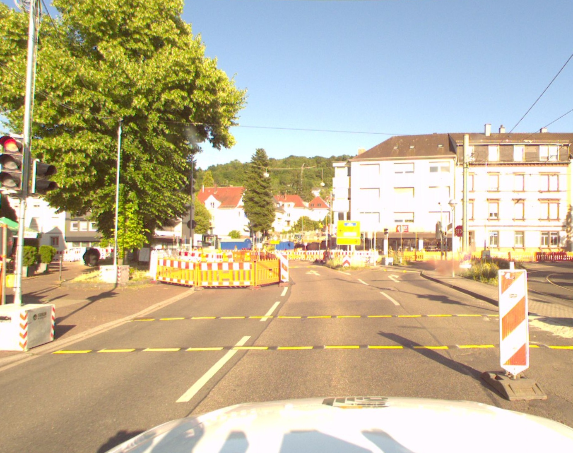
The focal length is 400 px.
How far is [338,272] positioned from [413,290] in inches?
430

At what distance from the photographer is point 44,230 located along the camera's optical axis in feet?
226

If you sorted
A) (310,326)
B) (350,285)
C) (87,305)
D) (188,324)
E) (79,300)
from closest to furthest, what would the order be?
(310,326)
(188,324)
(87,305)
(79,300)
(350,285)

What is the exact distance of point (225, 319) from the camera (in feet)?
29.4

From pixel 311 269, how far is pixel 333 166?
1022 inches

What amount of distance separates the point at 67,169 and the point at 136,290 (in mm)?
4915

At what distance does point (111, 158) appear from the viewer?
16.9 m

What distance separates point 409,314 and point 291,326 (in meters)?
2.92

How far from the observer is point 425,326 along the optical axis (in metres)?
7.24

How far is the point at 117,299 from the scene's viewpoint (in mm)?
12627

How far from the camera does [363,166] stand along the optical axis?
162 feet

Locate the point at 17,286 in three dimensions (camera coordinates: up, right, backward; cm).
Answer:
(-98, -420, -717)

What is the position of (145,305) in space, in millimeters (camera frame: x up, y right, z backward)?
(-2150, -3738, -11676)

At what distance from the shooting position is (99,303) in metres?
11.9

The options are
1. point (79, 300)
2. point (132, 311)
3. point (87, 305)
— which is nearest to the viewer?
point (132, 311)

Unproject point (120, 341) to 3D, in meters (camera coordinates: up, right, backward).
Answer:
(-1.93, -2.72, -7.24)

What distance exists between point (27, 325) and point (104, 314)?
11.0 feet

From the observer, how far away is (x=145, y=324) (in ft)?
28.8

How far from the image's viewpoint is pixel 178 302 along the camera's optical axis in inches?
484

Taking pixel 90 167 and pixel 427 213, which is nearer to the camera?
pixel 90 167

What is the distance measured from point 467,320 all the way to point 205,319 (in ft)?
18.2

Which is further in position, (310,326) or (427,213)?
(427,213)

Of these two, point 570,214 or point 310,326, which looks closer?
point 310,326
